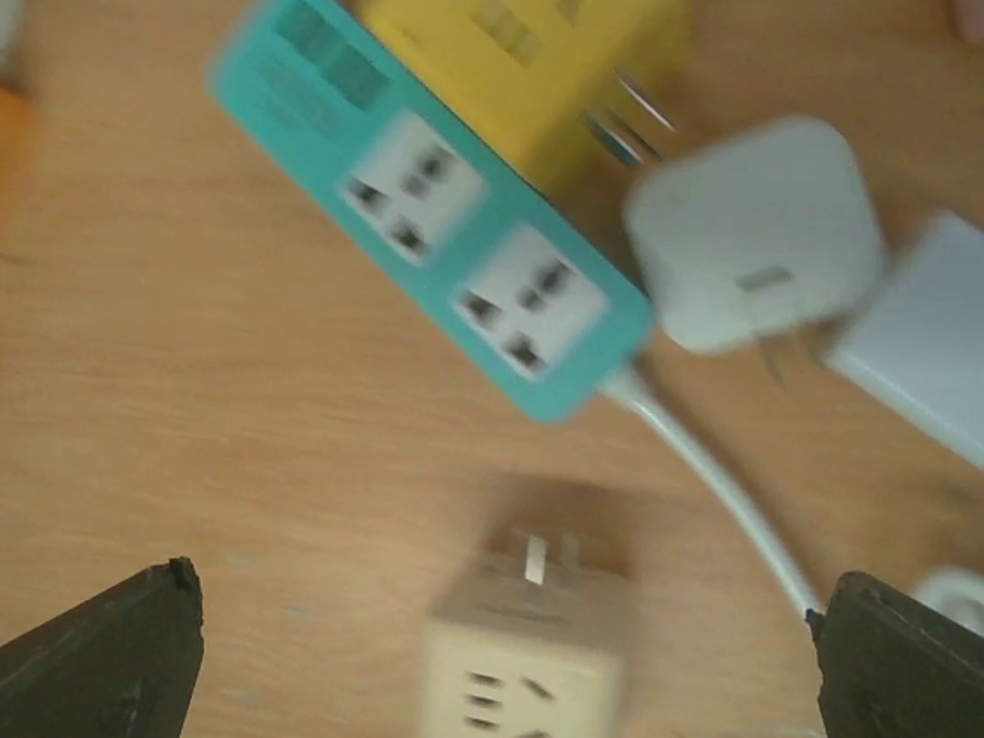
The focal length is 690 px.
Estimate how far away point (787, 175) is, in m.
0.193
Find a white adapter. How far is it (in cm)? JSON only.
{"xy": [527, 648], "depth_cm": 17.6}
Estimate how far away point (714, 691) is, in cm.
22.4
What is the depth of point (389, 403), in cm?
24.4
